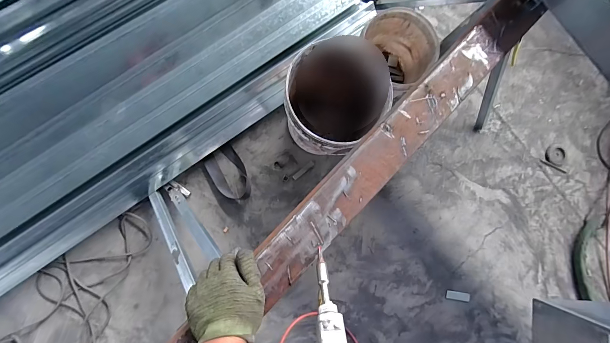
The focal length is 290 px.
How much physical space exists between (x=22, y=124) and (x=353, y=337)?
138.4cm

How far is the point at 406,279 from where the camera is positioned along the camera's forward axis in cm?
114.9

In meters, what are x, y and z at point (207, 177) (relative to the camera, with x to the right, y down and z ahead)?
(-0.374, 0.021, 1.101)

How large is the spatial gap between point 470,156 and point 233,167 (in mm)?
960

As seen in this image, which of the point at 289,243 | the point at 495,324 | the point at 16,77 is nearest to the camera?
the point at 289,243

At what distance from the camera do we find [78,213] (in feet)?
3.201

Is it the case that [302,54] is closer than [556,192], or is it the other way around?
[302,54]

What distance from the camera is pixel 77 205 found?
962 mm

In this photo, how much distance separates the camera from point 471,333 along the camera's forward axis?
1.155 metres

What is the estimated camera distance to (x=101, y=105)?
983 millimetres

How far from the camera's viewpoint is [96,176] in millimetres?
960

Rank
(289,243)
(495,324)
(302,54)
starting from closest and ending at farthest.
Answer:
(289,243)
(302,54)
(495,324)

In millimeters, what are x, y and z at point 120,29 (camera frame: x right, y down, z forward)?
(-630, -485, 982)

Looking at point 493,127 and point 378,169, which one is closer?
point 378,169

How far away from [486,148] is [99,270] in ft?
5.130

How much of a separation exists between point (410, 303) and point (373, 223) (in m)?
0.351

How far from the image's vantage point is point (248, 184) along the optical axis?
1088 millimetres

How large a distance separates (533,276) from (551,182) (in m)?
0.402

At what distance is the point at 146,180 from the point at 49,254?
1.331 ft

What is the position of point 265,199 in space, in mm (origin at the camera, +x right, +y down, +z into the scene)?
(-154, 108, 1117)

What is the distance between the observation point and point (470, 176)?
117.7 cm

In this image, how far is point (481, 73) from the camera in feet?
1.725

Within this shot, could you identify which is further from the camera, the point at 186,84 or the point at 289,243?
the point at 186,84
